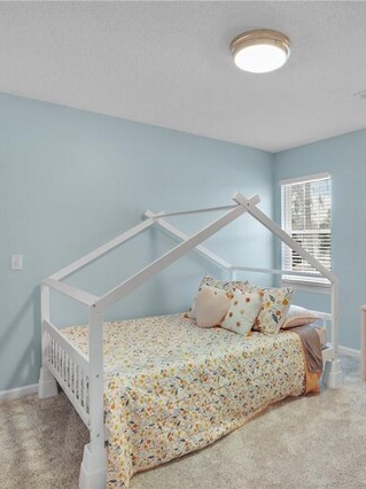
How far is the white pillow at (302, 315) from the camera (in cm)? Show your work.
Endpoints: (284, 318), (318, 318)
Physical span: about 28.1 cm
Apparent span = 318 - 284 = 34 px
Focal length: about 350 px
Distance = focal length * physical span / apparent span = 350 * 28.1 / 34 = 289.3 cm
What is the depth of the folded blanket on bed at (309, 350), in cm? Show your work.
Endpoints: (301, 326), (321, 371)
Physical span: about 38.6 cm
Apparent span = sqrt((321 - 301)^2 + (371 - 326)^2) = 49 px
Distance = focal length * physical span / apparent span = 350 * 38.6 / 49 = 275.7 cm
